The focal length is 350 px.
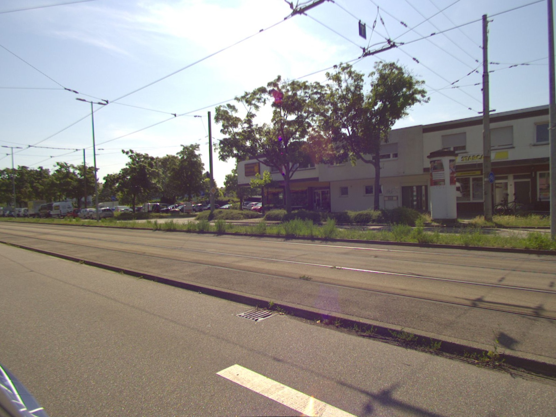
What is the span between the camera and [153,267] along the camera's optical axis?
28.8 feet

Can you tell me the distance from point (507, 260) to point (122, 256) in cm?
1061

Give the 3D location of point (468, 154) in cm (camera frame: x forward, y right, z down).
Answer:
(2502, 1387, -383)

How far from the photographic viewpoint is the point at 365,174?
3045 centimetres

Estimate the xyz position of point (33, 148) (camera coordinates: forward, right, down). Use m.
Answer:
(22.86, -15.94, -3.80)

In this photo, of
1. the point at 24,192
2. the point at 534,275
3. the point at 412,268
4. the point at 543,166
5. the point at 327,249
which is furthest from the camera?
the point at 24,192

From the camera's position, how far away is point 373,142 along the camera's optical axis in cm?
2194

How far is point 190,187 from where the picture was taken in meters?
48.6

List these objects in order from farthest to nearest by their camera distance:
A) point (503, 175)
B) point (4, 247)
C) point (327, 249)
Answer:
1. point (503, 175)
2. point (4, 247)
3. point (327, 249)

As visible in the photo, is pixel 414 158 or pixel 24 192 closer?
pixel 414 158

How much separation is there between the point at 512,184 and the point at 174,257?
84.8ft

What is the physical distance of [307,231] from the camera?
528 inches

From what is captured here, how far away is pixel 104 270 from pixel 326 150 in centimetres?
2357

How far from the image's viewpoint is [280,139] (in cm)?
2522

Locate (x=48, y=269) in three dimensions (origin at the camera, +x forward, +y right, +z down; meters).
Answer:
(9.39, -6.15, 1.60)

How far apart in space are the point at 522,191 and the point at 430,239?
2013 cm

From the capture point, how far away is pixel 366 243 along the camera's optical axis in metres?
11.5

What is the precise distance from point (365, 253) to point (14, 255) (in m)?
12.2

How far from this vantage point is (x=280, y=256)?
9.64 m

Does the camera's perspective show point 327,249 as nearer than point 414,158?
Yes

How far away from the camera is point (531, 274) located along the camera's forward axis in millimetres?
6339

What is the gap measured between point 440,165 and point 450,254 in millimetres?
12267

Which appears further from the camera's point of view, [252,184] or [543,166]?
[252,184]
